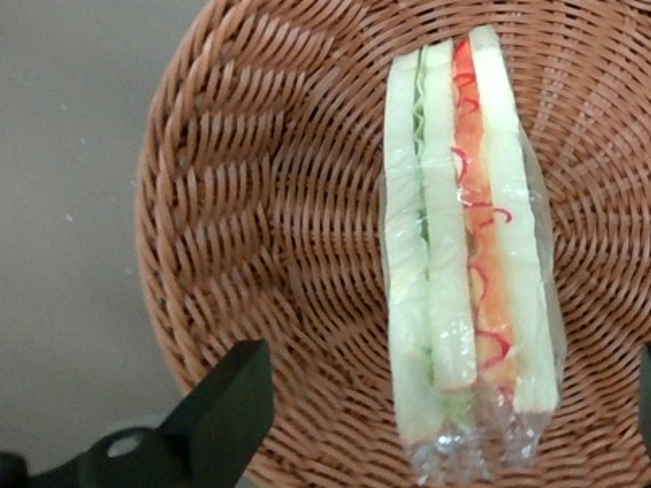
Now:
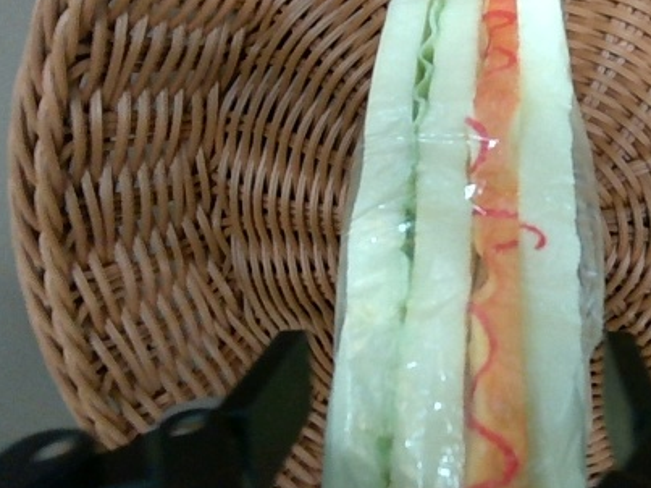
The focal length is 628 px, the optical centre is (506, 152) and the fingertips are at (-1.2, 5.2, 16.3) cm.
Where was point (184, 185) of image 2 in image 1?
[251, 230]
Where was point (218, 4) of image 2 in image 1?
[266, 95]
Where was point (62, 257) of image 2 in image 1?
[177, 289]
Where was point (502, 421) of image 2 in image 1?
[496, 325]
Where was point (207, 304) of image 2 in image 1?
[276, 320]
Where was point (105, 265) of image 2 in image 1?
[205, 294]
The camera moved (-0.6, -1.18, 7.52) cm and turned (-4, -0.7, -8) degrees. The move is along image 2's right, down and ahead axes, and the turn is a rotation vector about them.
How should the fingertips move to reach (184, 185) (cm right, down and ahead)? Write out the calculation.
Same point in image 1: (251, 230)
Lens distortion: small
With the camera's turn undone = (251, 230) rotated by (4, 0.7, 8) degrees = (256, 150)
Disparity in x = 256 - 184 = 72 px
Pixels from centre = 256 - 506 = -250 px
Depth = (focal length · move right - pixels from centre · move ahead) / disparity = (628 · (-0.6) - (-250) · 7.52) / 72 = (-376.8 - (-1880)) / 72 = 1503.2 / 72 = 20.9 cm
Right of the camera = (x - centre x) · depth / focal length = (184 - 506) · 20.9 / 628 = -10.7 cm
Down from the camera = (y - centre y) · depth / focal length = (185 - 152) · 20.9 / 628 = 1.1 cm
Offset = (right, down, depth) - fingertips = (-10.7, 1.1, 20.9) - (-1.2, 5.2, 16.3) = (-9.5, -4.1, 4.6) cm
Between the fingers? no
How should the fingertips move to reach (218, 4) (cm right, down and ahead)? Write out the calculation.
Same point in image 1: (266, 95)
Lens distortion: small
With the camera's turn undone = (266, 95) rotated by (4, 0.7, 8) degrees = (286, 18)
Disparity in x = 286 - 218 = 68 px
Pixels from centre = 286 - 506 = -220 px
Depth = (focal length · move right - pixels from centre · move ahead) / disparity = (628 · (-0.6) - (-220) · 7.52) / 68 = (-376.8 - (-1654.4)) / 68 = 1277.6 / 68 = 18.8 cm
Right of the camera = (x - centre x) · depth / focal length = (218 - 506) · 18.8 / 628 = -8.6 cm
Down from the camera = (y - centre y) · depth / focal length = (4 - 152) · 18.8 / 628 = -4.4 cm
Offset = (right, down, depth) - fingertips = (-8.6, -4.4, 18.8) - (-1.2, 5.2, 16.3) = (-7.4, -9.6, 2.5) cm
Between the fingers? no
